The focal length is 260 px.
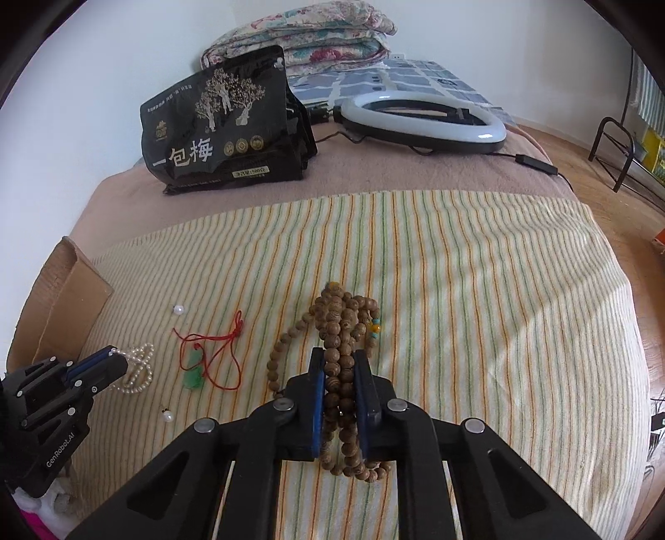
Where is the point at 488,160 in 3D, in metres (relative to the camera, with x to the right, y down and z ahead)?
(0.189, -0.157, 0.243)

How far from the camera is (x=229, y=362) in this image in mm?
154

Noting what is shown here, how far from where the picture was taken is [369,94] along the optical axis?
34.6 centimetres

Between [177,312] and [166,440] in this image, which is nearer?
[166,440]

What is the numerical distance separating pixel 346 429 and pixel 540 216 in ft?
0.822

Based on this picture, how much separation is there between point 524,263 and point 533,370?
0.278 ft

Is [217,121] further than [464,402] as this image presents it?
Yes

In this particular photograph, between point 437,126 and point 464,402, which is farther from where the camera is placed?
point 437,126

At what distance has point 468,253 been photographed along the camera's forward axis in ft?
0.557

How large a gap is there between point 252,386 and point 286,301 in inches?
2.43

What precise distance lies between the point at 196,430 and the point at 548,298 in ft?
0.713

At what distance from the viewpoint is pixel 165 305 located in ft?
0.618

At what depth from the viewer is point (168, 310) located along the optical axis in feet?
0.607

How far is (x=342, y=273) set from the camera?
178 mm

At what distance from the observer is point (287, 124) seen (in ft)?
0.681

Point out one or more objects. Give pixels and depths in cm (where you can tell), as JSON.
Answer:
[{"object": "brown wooden bead necklace", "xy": [336, 315]}, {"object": "folded quilt", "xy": [307, 33]}, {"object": "ring light", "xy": [420, 121]}, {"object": "striped cloth", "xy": [477, 290], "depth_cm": 15.5}]

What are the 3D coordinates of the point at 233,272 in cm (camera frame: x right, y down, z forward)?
(-8.1, -1.3, 19.4)

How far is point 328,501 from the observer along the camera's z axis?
10.3cm
